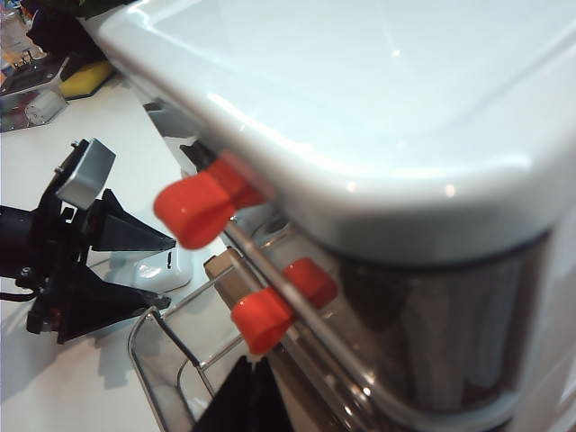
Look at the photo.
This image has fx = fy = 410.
Which is more close to camera, the point at (157, 244) or the point at (112, 120)? point at (157, 244)
Give me the range from the camera to the point at (164, 289). Report lengths in inches. 14.8
Give me the direct distance from the point at (164, 289) to the point at (157, 244). Report lengths in inches. 2.1
The point at (63, 326) and the point at (12, 357): which of them is farther from the lens? point at (12, 357)
Give me the range from the camera to the point at (37, 328). Report lengths in inches. 12.0
Is the point at (40, 348) less than 20 inches away from where the picture was taken? yep
